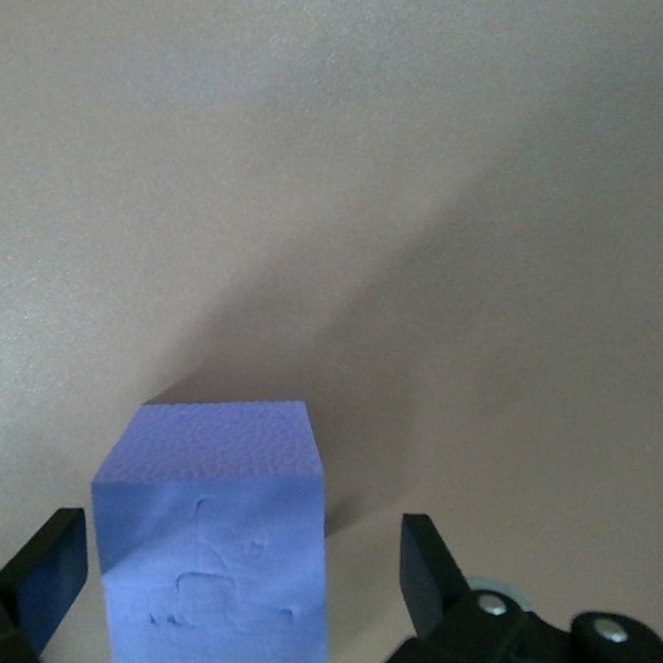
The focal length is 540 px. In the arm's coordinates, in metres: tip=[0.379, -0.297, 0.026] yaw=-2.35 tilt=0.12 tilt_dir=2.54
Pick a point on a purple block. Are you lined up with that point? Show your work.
Purple block: pixel (212, 546)
Going straight down, the gripper lands at: (244, 539)
Error right in the image ≈ -0.007 m
Error up in the image ≈ 0.016 m
Image right, in the arm's axes = (cos(yaw), sin(yaw)) = (cos(-2.35), sin(-2.35)) = (-0.703, -0.711)
Image up, in the arm's axes = (-sin(yaw), cos(yaw)) = (0.711, -0.703)
Move = error right × image right + error up × image up = -0.007 × (-0.703, -0.711) + 0.016 × (0.711, -0.703) = (0.016, -0.006) m
Goal = tip + move = (0.379, -0.297) + (0.016, -0.006) = (0.395, -0.303) m
Length of the move = √(0.016² + (-0.006)²) = 0.017 m
Lined up (within 0.02 m)? 0.017 < 0.02, so yes
